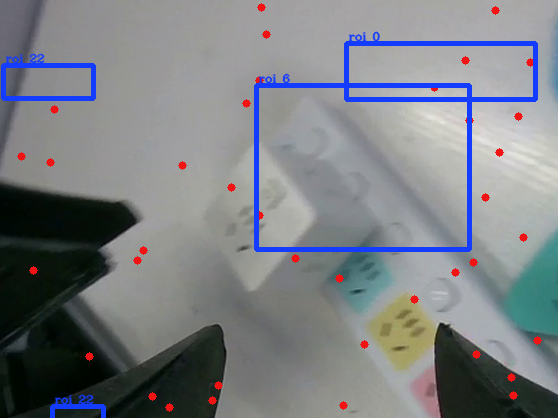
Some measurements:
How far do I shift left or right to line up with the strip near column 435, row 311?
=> right 2.1 inches
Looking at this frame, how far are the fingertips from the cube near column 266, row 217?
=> 4.6 inches
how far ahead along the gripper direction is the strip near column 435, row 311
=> 2.9 inches
